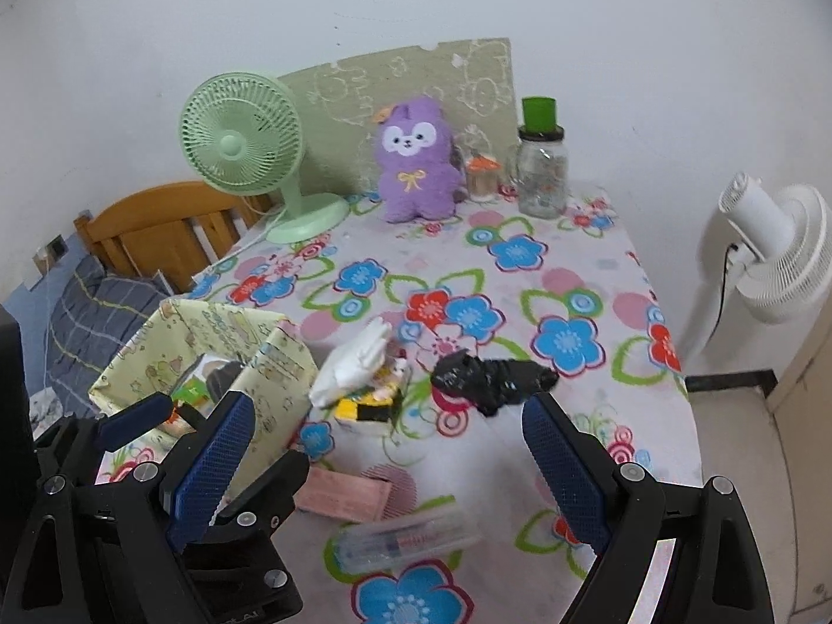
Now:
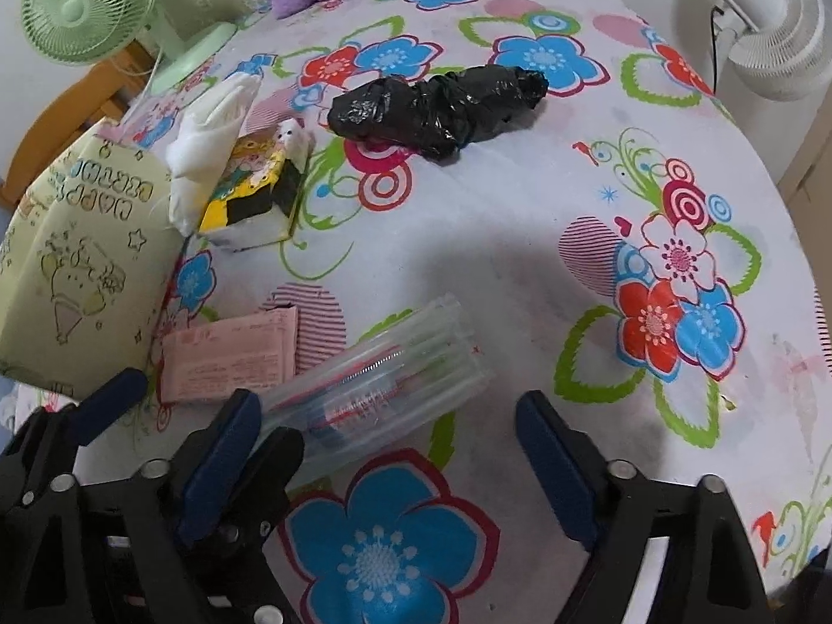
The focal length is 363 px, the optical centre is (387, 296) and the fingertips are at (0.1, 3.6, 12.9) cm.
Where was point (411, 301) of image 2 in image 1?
[454, 492]
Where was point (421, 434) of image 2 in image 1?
[444, 554]
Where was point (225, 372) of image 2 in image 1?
[338, 503]
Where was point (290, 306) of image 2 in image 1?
[387, 481]
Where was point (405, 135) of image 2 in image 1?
[470, 395]
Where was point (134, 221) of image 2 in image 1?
[289, 392]
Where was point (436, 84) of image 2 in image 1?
[496, 368]
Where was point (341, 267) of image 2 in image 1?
[419, 464]
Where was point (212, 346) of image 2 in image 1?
[332, 486]
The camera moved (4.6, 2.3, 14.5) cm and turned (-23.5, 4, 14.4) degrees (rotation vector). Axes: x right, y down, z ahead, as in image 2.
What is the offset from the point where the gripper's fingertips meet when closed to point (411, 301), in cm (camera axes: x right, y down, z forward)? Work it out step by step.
Match in image 1: (454, 492)
Lens distortion: too large to triangulate
Estimated depth ~ 14.9 cm
Right of the camera = (x - centre x) * depth / focal length = (411 - 387) * 14.9 / 363 = 1.0 cm
Down from the camera = (y - centre y) * depth / focal length = (301 - 296) * 14.9 / 363 = 0.2 cm
Offset = (right, down, depth) - fingertips = (1.0, 0.2, 14.9) - (0.1, 3.6, 12.9) = (0.9, -3.4, 2.0) cm
Between the fingers? no
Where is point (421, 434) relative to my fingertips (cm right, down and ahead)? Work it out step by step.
Match in image 1: (444, 554)
Lens distortion: too large to triangulate
Estimated depth ~ 12.6 cm
Right of the camera ~ 1.2 cm
Down from the camera ~ 5.1 cm
Offset = (right, down, depth) - fingertips = (1.2, 5.1, 12.6) - (0.1, 3.6, 12.9) = (1.1, 1.5, -0.3) cm
Between the fingers? maybe
